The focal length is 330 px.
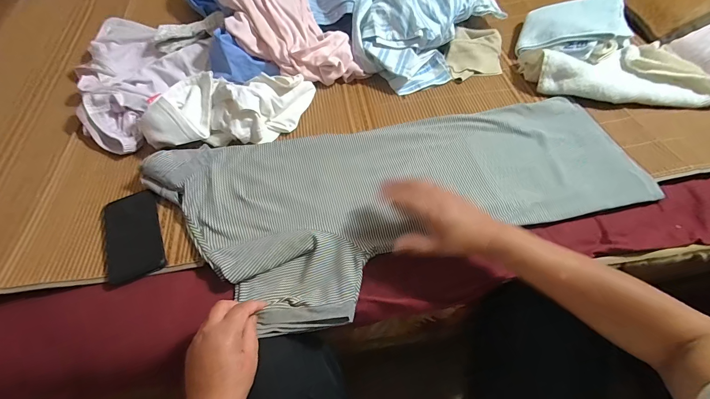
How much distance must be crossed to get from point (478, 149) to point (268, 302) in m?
0.444

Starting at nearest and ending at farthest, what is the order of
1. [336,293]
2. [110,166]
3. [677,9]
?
[336,293] < [110,166] < [677,9]

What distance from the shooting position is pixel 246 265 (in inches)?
18.83

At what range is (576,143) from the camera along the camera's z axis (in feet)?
1.954

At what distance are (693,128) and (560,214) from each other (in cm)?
33.0

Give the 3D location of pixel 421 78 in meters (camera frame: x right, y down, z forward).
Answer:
(0.146, -0.266, 0.718)

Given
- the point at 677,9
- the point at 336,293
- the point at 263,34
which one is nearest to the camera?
the point at 336,293

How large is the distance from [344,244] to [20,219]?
1.789ft

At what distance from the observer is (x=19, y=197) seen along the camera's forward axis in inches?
22.41

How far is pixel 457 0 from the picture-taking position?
71.0 cm

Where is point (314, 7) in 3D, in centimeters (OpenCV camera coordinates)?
(-10.1, -48.1, 81.7)

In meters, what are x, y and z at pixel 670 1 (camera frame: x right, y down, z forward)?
(0.741, -0.465, 0.765)

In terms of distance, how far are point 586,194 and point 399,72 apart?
0.410 m

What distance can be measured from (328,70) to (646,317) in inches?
25.58

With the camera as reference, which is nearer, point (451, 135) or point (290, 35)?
point (451, 135)

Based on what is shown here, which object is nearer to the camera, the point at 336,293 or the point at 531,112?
the point at 336,293

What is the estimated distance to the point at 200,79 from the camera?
0.643 meters

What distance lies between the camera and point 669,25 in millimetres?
748

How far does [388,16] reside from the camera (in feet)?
2.321

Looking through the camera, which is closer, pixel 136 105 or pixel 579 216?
pixel 579 216

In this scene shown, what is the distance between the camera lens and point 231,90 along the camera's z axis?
1.950 feet

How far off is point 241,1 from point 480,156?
1.885 feet

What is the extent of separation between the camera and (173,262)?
1.635 ft
